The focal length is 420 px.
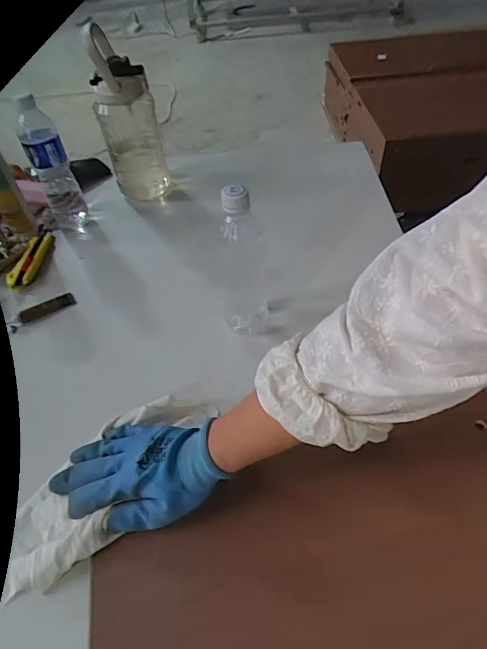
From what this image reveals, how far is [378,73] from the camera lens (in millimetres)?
2267

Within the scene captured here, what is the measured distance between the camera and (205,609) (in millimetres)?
386

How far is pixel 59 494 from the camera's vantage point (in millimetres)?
459

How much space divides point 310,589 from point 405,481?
5.63 inches

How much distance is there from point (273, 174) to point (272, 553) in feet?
2.37

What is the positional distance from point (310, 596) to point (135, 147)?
791 mm

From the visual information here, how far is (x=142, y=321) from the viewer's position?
654 mm

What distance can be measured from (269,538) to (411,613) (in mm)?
136

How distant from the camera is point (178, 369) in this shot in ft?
2.11

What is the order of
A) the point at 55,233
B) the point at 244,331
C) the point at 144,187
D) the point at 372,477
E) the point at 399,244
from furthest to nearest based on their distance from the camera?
the point at 144,187 → the point at 55,233 → the point at 244,331 → the point at 372,477 → the point at 399,244

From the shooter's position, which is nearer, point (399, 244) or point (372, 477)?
point (399, 244)

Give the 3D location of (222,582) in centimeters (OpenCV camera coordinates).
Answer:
(-1.9, 24.3, 39.8)

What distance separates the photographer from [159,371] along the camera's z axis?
2.090 feet

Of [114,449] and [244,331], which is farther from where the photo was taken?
[244,331]

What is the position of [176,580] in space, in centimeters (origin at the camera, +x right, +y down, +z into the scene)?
(-6.3, 24.2, 40.1)

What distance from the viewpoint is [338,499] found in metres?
0.43

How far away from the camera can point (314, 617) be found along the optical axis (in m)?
0.38

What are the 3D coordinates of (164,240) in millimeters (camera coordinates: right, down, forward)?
(-144, -152, 770)

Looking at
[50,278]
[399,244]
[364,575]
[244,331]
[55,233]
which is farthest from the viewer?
[55,233]

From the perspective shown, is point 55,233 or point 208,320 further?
point 55,233

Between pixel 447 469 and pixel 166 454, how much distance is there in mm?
294

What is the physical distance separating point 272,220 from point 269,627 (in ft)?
1.94

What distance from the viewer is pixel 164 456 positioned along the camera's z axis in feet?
1.38
